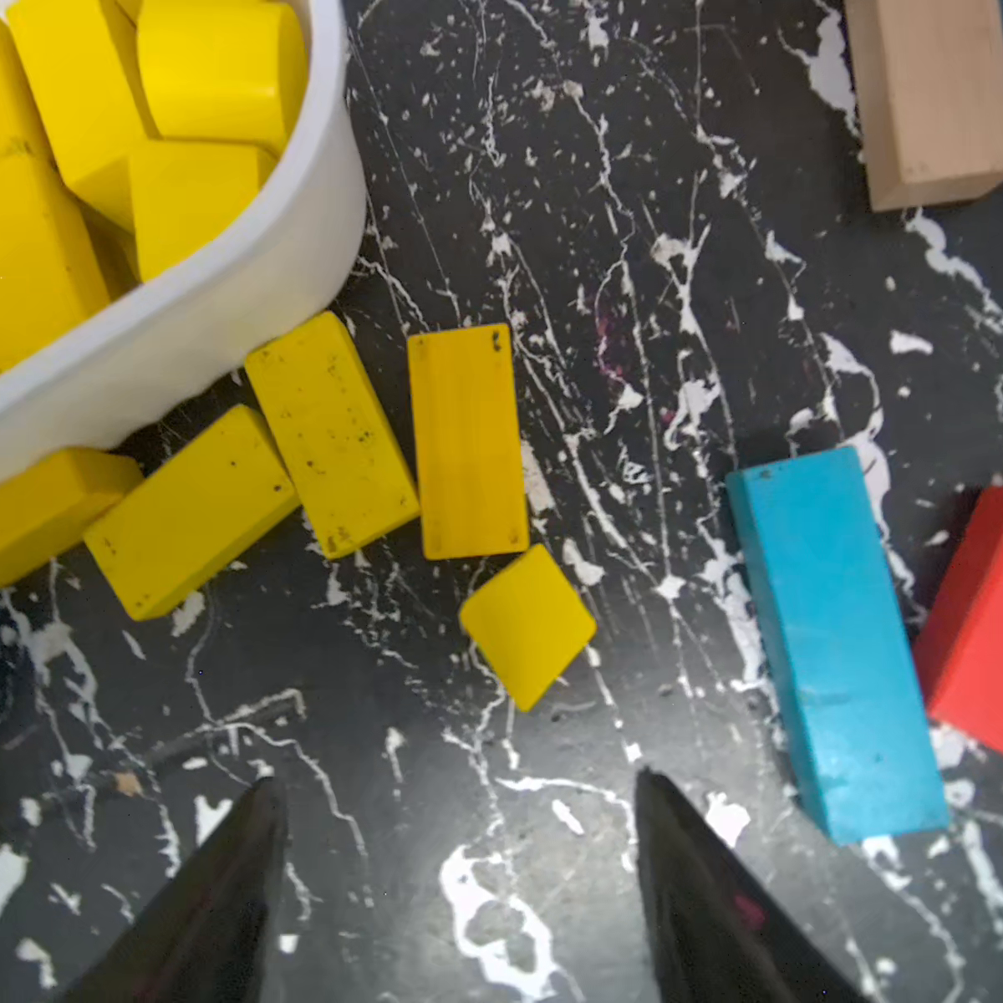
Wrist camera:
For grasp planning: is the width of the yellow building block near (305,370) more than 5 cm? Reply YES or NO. NO
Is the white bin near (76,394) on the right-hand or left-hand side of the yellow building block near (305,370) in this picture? Left
